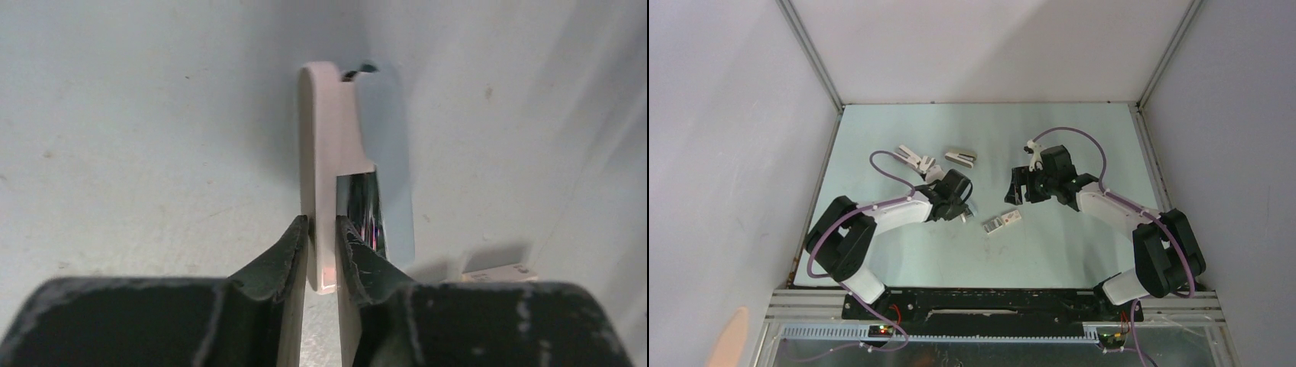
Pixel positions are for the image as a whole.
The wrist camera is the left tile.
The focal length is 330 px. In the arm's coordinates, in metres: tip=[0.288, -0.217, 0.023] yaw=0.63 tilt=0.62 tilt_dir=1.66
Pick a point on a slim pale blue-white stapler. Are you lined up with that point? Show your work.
Slim pale blue-white stapler: pixel (327, 146)
Going straight down, the gripper lands at: (320, 223)
Error right in the picture ≈ 0.000 m
Error up in the picture ≈ 0.037 m
Picture right, in the arm's axes = (cos(yaw), sin(yaw)) = (cos(0.63), sin(0.63)) = (0.808, 0.589)
Picture up, in the arm's axes = (-sin(yaw), cos(yaw)) = (-0.589, 0.808)
Move = error right · picture right + error up · picture up = 0.000 · (0.808, 0.589) + 0.037 · (-0.589, 0.808) = (-0.022, 0.030) m
Target = tip + move = (0.288, -0.217) + (-0.022, 0.030) = (0.266, -0.187) m
Distance to move = √((-0.022)² + 0.030²) = 0.037 m
Lined up (within 0.02 m)? 0.037 ≥ 0.02, so no
